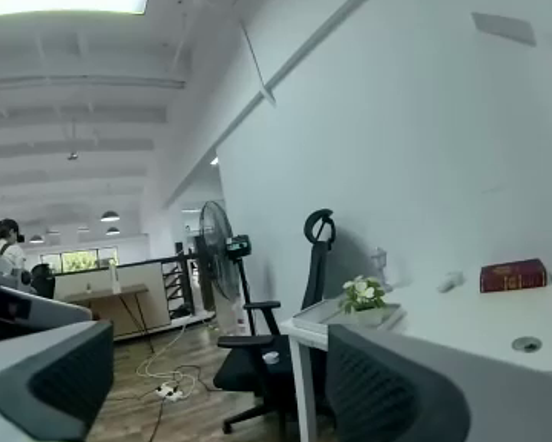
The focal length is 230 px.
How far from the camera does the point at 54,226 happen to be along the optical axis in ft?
11.359

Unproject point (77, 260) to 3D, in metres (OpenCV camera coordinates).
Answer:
(-4.025, 0.903, 3.644)

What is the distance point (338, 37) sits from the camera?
105.7cm

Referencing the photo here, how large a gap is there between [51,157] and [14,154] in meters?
0.695

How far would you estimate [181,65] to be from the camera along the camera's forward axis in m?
2.383

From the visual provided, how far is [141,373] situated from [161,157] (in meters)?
3.601

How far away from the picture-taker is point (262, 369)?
0.884m

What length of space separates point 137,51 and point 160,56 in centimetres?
30.1

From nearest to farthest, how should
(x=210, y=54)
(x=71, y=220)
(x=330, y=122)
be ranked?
(x=330, y=122)
(x=210, y=54)
(x=71, y=220)

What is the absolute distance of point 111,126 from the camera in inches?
117.19

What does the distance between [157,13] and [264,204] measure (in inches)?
84.56

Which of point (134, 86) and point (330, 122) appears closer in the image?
point (330, 122)

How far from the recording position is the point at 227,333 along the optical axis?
2.621 meters

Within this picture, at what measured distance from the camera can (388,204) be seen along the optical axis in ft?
3.448

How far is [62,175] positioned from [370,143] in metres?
5.228

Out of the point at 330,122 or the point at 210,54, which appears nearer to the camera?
the point at 330,122

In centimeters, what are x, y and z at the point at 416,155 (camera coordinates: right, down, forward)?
(59.5, -25.8, 91.9)

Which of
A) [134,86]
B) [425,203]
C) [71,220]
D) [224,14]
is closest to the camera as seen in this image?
[425,203]

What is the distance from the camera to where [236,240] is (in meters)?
1.618

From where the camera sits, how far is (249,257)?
6.730 feet

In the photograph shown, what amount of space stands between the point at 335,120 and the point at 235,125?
1.043 m

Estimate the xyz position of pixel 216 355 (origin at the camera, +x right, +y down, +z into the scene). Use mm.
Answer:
(-514, 1305, 2027)

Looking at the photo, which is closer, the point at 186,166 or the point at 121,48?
the point at 121,48
